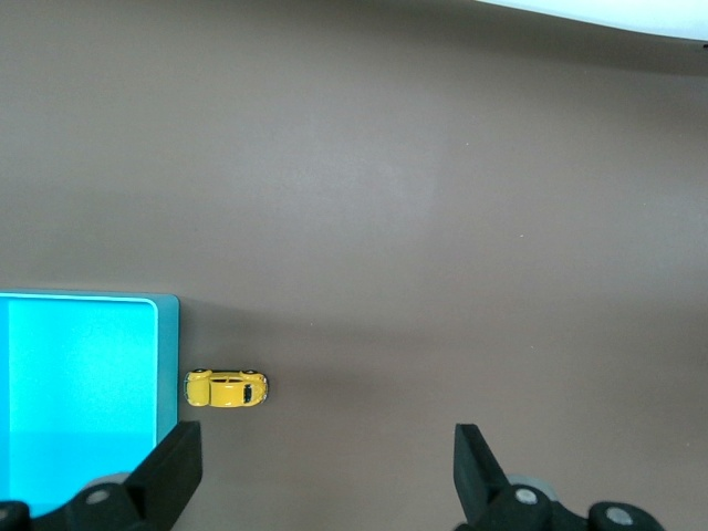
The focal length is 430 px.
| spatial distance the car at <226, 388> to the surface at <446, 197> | 15.9 inches. |
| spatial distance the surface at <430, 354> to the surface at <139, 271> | 16.8 inches. |
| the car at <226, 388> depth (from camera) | 22.7 inches. |
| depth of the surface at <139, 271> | 23.2 inches. |
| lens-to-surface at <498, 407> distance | 25.2 inches. |
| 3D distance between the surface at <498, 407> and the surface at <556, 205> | 12.3 inches. |
